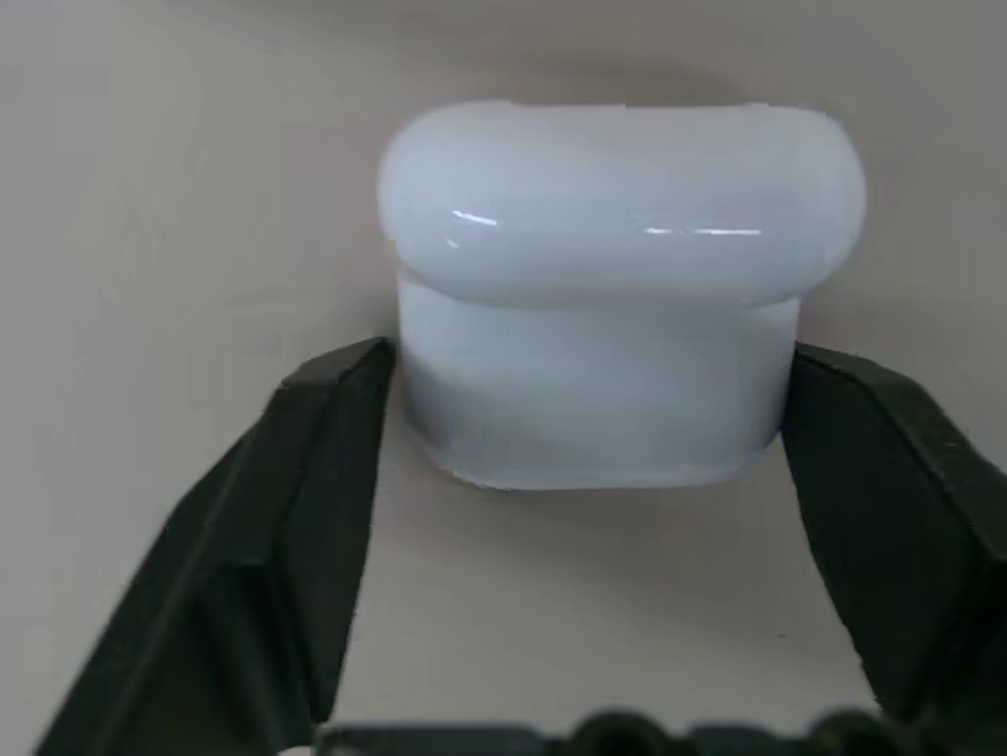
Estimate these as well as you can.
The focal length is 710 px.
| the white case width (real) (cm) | 4.7 |
